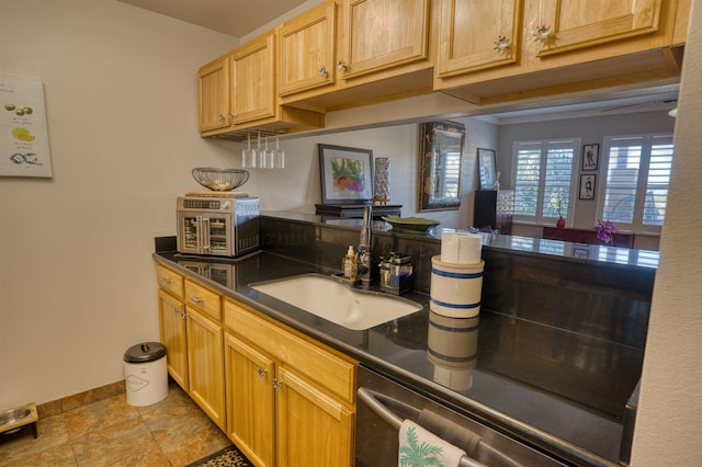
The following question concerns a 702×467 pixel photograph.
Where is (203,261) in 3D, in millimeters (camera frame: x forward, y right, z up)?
(2248, -884, -168)

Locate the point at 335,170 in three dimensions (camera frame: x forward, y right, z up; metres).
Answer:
(3.40, -0.14, 0.57)

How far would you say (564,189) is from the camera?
571 centimetres

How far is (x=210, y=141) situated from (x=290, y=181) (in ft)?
2.22

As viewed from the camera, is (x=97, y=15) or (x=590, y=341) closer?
(x=590, y=341)

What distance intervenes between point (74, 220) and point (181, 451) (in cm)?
145

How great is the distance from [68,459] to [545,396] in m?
2.26

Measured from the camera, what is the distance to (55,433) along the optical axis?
2086 mm

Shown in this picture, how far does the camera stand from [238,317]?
162 centimetres

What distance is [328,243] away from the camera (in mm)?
2156

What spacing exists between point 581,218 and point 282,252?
4.99 m

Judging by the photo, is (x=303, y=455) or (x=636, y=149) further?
(x=636, y=149)

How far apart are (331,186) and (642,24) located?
267 cm

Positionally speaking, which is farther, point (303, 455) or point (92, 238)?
point (92, 238)

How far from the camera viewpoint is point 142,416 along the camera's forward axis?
225 cm

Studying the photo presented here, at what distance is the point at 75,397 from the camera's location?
232 centimetres

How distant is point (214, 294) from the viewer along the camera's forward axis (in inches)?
70.7

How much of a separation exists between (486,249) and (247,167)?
77.9 inches

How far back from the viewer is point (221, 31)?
2.64 m

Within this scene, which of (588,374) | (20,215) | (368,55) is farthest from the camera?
(20,215)

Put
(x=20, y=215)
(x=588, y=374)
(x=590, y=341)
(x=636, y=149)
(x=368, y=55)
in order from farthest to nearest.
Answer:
(x=636, y=149), (x=20, y=215), (x=368, y=55), (x=590, y=341), (x=588, y=374)

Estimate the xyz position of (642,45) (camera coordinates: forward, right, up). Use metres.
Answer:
(0.85, 0.66, 0.43)

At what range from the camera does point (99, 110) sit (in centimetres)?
225
